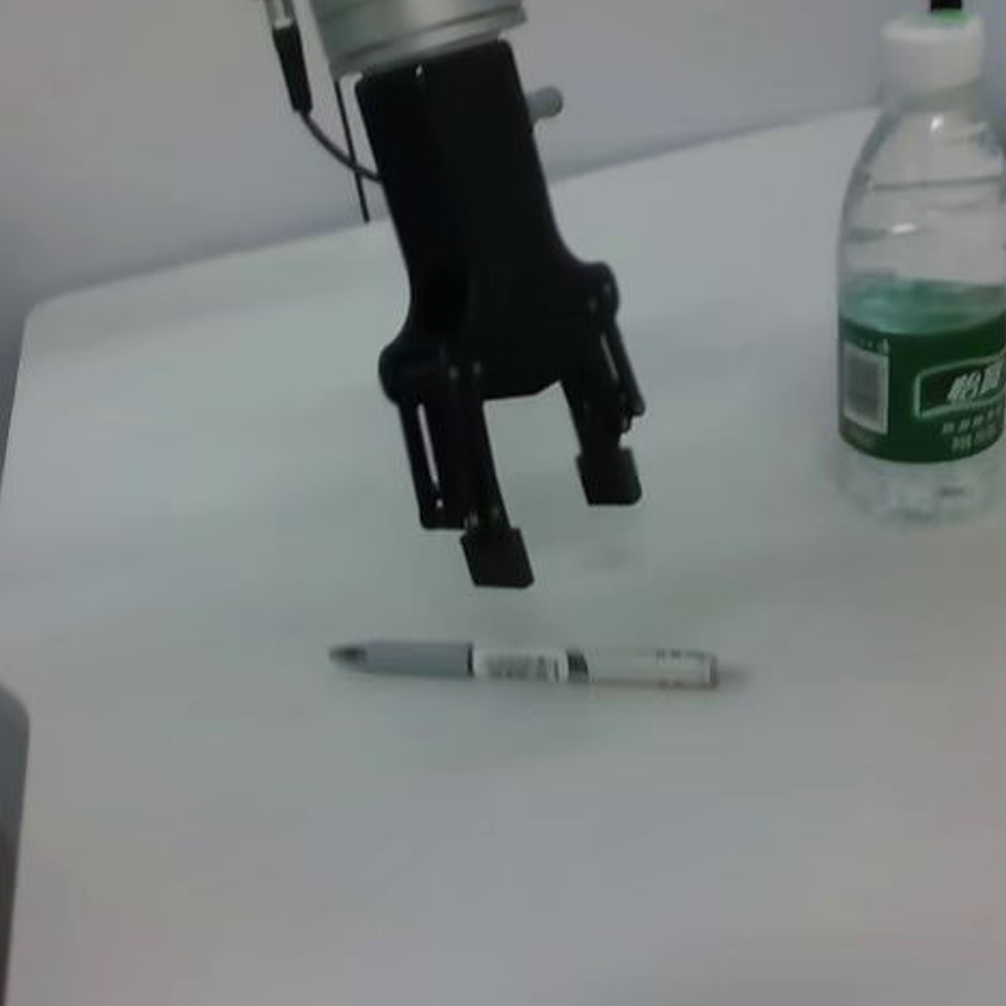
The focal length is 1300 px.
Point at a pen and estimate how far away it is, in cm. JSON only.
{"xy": [530, 668], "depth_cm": 45.1}
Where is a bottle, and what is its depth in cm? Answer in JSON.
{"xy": [925, 275], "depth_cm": 44.1}
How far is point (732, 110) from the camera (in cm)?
89.5
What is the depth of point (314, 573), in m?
0.528
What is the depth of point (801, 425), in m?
0.566
